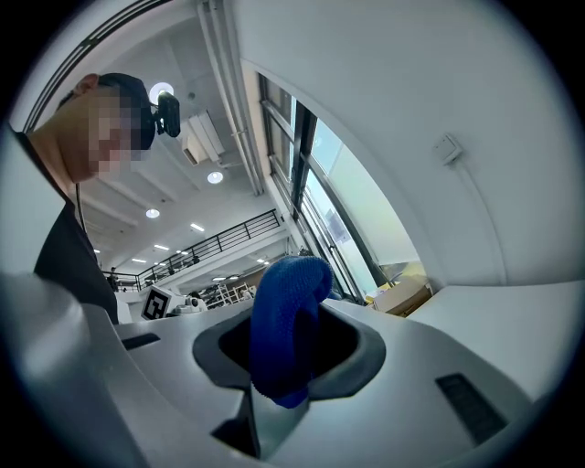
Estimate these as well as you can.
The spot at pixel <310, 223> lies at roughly 310.3 centimetres from the camera.
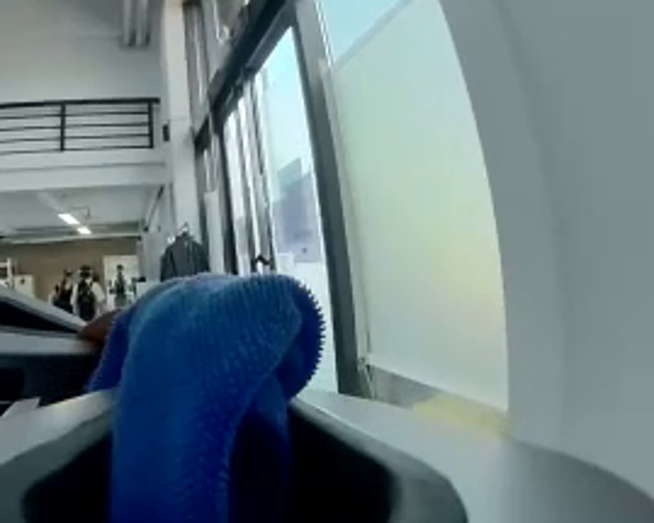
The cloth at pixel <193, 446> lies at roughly 6.2 centimetres from the camera.
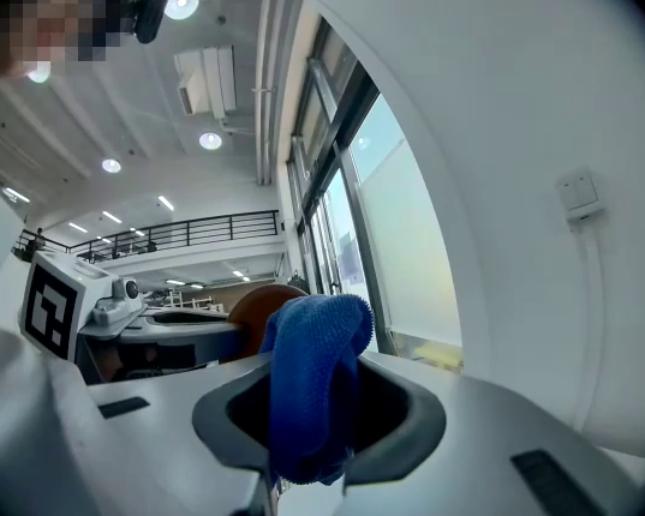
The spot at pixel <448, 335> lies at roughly 84.2 centimetres from the camera.
